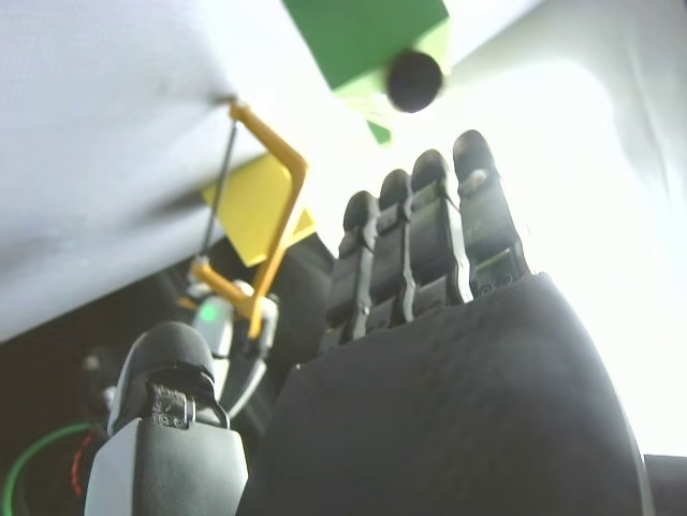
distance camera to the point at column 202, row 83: 0.210 m
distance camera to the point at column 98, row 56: 0.147 m
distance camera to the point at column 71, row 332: 0.700 m
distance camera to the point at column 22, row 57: 0.126 m
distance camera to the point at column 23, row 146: 0.175 m
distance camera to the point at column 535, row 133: 0.544 m
